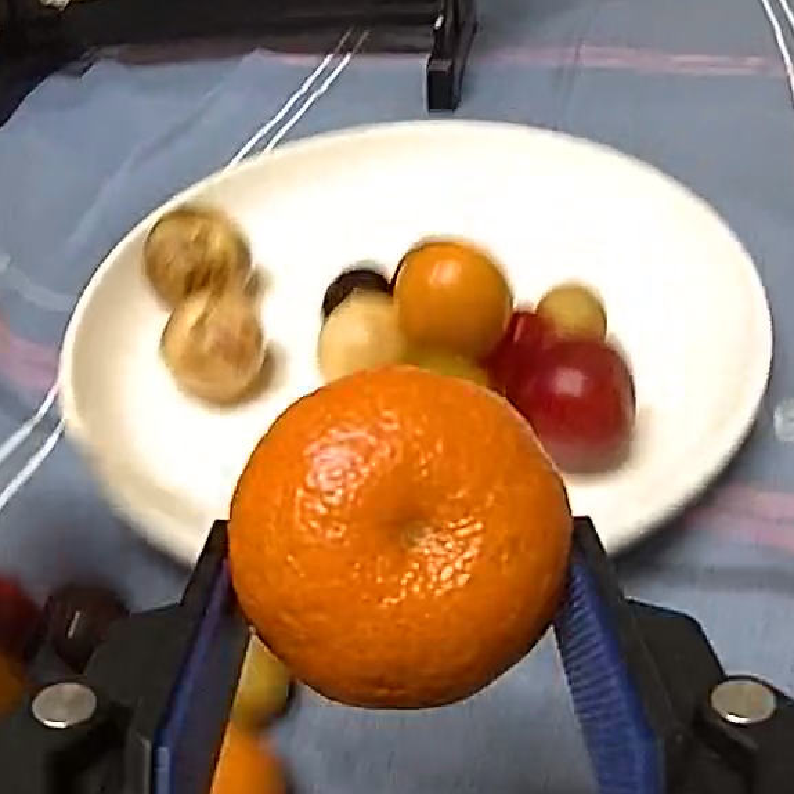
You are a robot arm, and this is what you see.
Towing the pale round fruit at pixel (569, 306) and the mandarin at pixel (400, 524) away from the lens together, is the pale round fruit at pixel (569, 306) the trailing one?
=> No.
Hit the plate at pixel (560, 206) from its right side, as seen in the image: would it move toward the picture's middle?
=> Yes.
